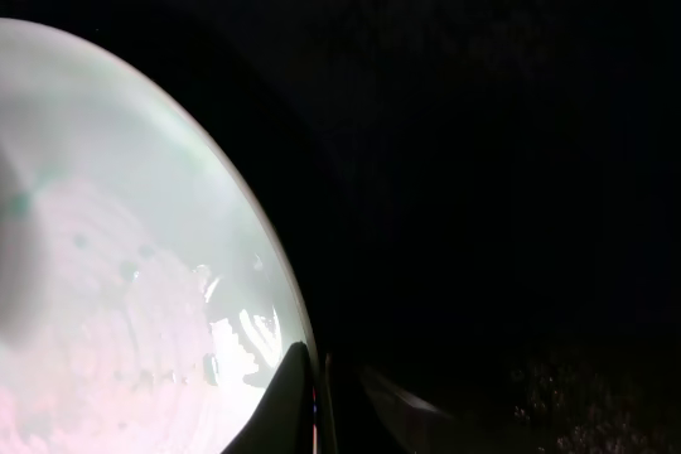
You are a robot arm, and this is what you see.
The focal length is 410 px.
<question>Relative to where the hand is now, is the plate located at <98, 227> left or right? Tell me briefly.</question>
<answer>To grasp the plate located at <98, 227>, the jaws have to slide left.</answer>
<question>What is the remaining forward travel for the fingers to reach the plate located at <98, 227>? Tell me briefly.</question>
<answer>To be level with the plate located at <98, 227>, the gripper must still advance 4.0 cm.</answer>
